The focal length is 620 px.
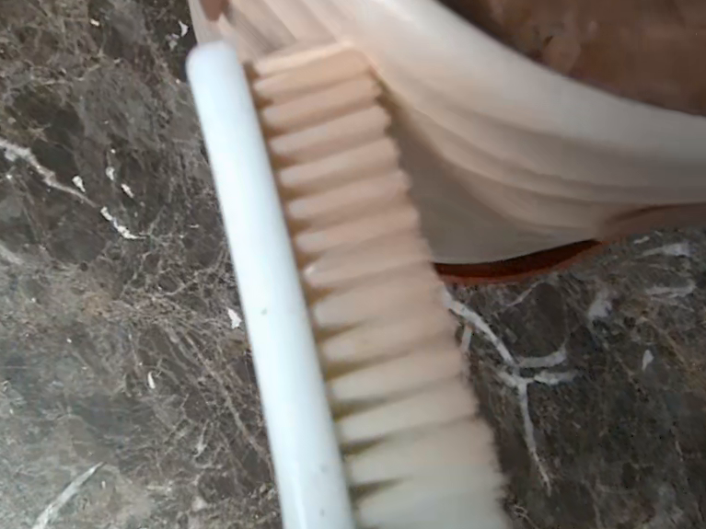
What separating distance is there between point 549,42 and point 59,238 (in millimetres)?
190

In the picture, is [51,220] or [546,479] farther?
[546,479]

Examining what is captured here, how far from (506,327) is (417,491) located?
0.20m

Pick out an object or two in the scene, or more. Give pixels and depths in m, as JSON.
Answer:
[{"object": "brush", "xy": [362, 298], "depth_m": 0.090}]

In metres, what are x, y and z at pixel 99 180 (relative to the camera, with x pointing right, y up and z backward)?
(-0.103, 0.031, -0.247)

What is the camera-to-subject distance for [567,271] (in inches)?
11.01

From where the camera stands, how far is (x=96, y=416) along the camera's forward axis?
0.24 meters

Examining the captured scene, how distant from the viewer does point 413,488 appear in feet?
0.27

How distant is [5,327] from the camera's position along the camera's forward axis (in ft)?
0.77

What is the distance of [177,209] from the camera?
0.825 ft

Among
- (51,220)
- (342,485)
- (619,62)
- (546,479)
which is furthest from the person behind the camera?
(546,479)

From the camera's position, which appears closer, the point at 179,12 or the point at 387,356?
the point at 387,356

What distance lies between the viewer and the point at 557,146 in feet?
0.32

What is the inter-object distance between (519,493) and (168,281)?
17.0cm

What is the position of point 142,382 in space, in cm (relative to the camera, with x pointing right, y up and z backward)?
(-8.5, -4.4, -24.2)

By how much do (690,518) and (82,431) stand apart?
10.34 inches

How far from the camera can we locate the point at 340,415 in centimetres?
8.6

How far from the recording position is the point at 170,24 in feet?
0.85
